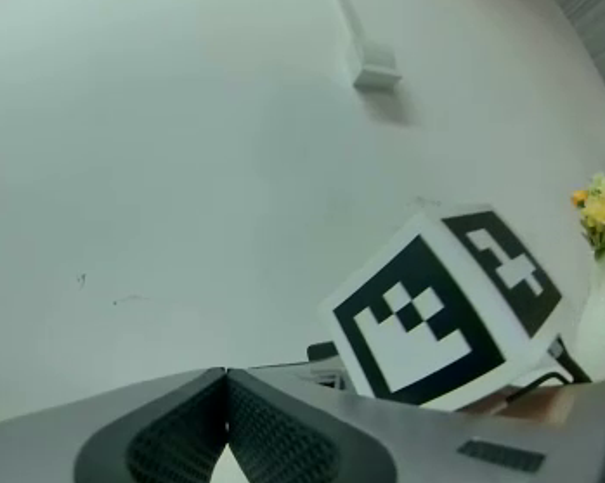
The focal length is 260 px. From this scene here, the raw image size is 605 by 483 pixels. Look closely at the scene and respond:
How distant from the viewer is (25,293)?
275 millimetres

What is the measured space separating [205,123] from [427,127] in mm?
418

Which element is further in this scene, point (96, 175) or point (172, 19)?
point (172, 19)

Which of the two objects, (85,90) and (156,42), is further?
(156,42)

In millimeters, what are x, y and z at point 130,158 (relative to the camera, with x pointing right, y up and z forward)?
(-267, 138, 346)

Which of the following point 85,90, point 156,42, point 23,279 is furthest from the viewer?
point 156,42

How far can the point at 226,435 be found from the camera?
94 mm

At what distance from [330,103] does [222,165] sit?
0.22 m

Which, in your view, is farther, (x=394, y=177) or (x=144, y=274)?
(x=394, y=177)

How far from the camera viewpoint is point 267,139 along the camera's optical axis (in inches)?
16.00

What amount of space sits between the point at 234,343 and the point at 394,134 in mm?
451

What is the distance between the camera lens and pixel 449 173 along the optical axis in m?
0.50

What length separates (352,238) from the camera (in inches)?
16.86

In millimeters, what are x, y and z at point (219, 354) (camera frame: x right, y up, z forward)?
(-118, -172, 360)

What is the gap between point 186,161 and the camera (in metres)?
0.37

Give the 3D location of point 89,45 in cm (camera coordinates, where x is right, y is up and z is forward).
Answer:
(-39.9, 41.0, 33.5)

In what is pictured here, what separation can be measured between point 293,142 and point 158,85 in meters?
0.26

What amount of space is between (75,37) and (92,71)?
0.14 metres

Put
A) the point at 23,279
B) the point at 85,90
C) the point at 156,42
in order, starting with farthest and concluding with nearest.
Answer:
the point at 156,42 > the point at 85,90 > the point at 23,279

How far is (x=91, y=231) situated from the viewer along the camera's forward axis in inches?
12.59

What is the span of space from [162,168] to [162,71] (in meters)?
0.20

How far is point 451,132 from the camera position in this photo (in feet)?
1.68

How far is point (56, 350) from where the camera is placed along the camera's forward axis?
0.936 ft
